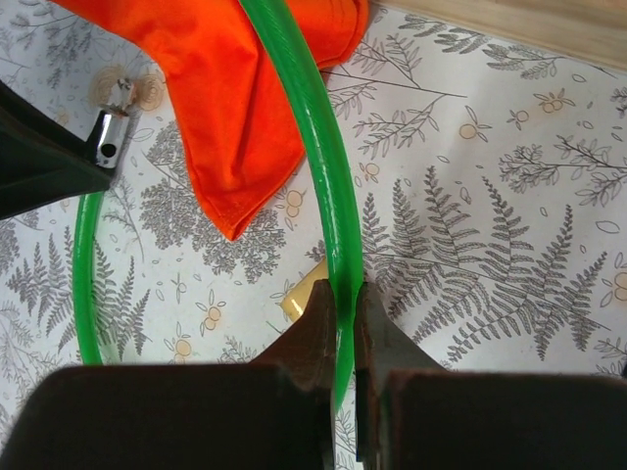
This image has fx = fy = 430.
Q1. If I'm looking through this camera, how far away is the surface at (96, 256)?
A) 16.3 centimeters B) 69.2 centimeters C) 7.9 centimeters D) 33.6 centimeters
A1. D) 33.6 centimeters

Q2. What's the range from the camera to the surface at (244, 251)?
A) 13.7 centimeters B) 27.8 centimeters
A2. B) 27.8 centimeters

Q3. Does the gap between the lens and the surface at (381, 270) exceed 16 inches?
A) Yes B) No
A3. B) No

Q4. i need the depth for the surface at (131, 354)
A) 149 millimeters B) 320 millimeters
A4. B) 320 millimeters

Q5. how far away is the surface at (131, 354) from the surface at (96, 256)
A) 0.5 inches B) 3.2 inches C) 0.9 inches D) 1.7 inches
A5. B) 3.2 inches

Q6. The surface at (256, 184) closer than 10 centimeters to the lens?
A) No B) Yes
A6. A) No

